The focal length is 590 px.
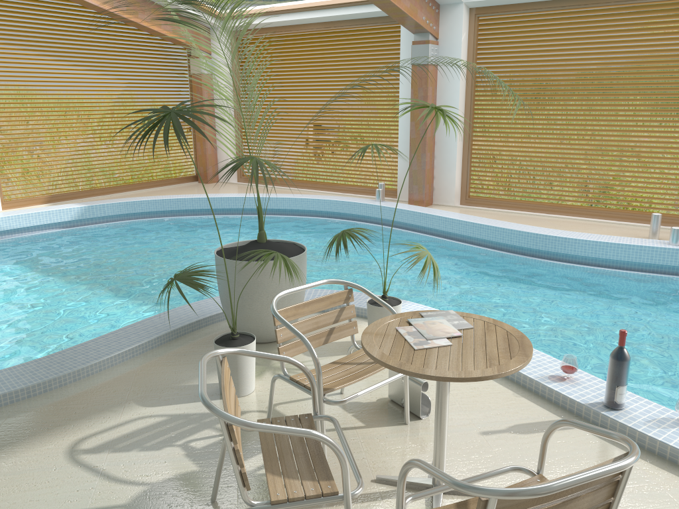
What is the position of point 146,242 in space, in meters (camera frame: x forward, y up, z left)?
(8.33, 0.17, 2.73)

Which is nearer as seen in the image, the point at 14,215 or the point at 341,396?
the point at 341,396

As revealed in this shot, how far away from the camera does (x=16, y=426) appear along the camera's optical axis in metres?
3.16

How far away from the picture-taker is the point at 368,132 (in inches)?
418

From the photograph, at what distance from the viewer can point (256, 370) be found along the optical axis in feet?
12.4

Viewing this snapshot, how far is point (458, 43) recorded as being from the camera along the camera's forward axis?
8.85 metres

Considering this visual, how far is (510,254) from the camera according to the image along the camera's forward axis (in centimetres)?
757

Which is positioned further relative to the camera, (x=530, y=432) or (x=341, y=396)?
(x=341, y=396)

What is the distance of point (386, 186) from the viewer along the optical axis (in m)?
17.1

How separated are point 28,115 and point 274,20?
14.9 ft

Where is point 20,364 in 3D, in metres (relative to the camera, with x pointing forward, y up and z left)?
(3.71, -0.70, 2.01)

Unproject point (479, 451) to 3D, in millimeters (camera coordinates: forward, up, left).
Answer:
(2910, -976, -691)

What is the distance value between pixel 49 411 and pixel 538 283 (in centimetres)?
492

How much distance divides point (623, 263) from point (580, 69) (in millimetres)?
3143

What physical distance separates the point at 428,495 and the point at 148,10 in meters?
10.5

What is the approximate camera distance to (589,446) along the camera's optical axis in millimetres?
2950

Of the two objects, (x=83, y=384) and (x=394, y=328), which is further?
(x=83, y=384)

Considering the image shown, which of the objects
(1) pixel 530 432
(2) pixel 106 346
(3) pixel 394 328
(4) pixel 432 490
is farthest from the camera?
(2) pixel 106 346

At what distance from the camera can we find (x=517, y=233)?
24.4 feet

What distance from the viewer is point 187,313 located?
4577mm

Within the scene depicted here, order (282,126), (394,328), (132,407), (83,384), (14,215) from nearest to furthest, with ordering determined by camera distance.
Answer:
(394,328) → (132,407) → (83,384) → (14,215) → (282,126)

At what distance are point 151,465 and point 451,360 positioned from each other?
1561mm

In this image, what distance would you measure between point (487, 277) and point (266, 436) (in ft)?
15.3
